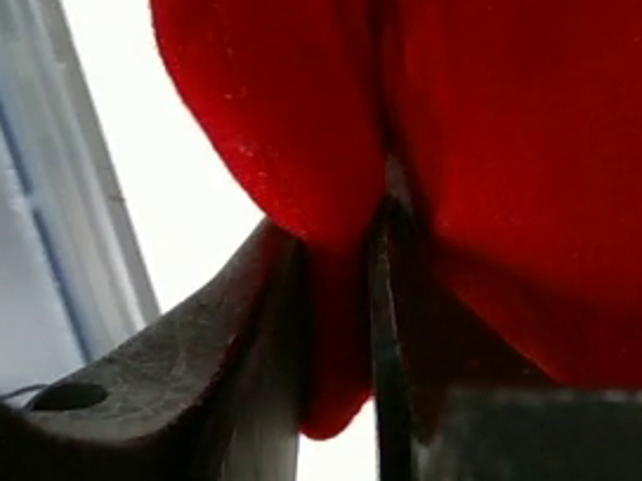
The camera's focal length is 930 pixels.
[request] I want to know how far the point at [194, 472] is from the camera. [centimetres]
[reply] ~6.6 cm
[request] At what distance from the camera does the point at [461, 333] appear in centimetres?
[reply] ~9.3 cm
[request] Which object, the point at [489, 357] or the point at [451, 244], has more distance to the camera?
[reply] the point at [451, 244]
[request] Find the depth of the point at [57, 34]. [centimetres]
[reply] ~26.1 cm
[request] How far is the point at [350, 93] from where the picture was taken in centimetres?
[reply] ~12.5 cm
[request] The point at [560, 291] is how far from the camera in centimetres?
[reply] ~11.8 cm
